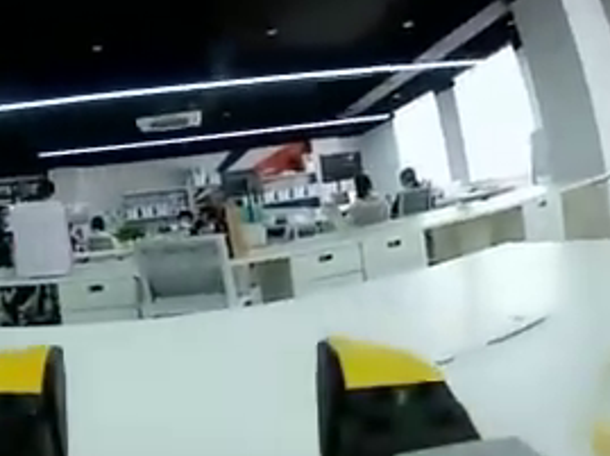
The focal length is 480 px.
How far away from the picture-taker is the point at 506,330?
23.34 inches

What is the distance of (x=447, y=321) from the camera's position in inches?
28.07

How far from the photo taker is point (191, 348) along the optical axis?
781 millimetres

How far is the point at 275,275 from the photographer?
268.9cm

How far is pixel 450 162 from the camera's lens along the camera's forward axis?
5.944 meters

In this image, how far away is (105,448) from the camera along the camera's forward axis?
0.396m

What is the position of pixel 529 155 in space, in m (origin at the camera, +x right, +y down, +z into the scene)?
(2.582, -0.666, 4.979)

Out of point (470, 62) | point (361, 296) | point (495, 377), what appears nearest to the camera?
point (495, 377)

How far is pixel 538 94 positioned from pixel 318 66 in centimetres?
246.9

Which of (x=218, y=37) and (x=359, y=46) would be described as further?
(x=359, y=46)

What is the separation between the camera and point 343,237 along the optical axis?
2.960m

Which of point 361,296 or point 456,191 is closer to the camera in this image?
point 361,296

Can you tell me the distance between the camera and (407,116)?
18.905ft

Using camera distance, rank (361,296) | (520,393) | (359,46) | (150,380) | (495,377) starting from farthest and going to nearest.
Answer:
(359,46), (361,296), (150,380), (495,377), (520,393)

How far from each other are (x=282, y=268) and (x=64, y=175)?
131.54 inches

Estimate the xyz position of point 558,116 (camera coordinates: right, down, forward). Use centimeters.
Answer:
(257.4, -91.2, 418.9)

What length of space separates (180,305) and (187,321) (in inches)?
50.12

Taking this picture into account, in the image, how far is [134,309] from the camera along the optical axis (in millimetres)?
2273

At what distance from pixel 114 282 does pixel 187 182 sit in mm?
2904

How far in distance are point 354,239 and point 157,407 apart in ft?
7.204

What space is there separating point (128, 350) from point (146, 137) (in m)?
4.440

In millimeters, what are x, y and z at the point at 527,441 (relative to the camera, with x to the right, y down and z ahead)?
(180, 171, 318)

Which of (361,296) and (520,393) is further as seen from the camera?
(361,296)
